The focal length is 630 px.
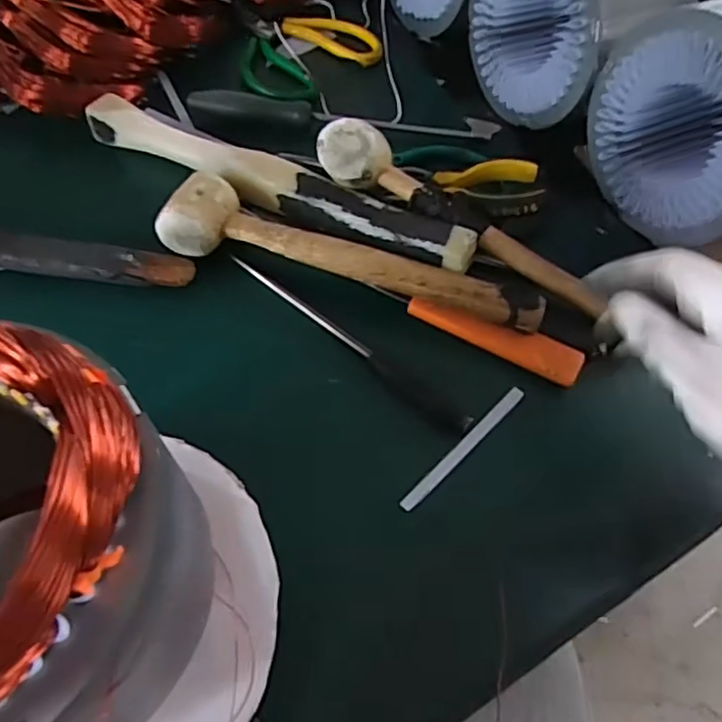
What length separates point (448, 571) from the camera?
0.383 m

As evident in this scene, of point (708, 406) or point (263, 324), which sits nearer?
point (708, 406)

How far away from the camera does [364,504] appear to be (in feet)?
1.307

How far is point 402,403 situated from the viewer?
0.409m

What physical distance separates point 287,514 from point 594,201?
35.9 centimetres

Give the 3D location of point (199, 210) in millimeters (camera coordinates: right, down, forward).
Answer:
(-110, -102, 427)

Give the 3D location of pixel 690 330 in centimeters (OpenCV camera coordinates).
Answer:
(15.1, -1.4, 28.7)

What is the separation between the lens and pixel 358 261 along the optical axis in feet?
1.382

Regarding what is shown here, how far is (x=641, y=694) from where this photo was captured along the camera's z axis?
1046 mm

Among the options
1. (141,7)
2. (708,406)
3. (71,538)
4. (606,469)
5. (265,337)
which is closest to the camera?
(71,538)

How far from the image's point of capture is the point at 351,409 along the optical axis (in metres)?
0.407

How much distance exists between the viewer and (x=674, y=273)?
0.987 feet

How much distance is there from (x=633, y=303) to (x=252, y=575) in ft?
0.778

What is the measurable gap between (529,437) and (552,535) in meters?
0.061

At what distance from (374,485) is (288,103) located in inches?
13.37

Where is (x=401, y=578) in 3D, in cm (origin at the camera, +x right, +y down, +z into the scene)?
(2.5, 13.3, 38.4)

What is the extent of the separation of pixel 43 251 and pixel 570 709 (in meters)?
0.529

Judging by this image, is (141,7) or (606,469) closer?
(606,469)

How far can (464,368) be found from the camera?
0.414m

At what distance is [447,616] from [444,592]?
14 mm

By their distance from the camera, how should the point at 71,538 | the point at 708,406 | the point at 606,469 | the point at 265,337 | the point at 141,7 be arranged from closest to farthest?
the point at 71,538 → the point at 708,406 → the point at 606,469 → the point at 265,337 → the point at 141,7

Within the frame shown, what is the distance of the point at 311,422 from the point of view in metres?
0.401

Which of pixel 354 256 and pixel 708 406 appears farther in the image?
pixel 354 256
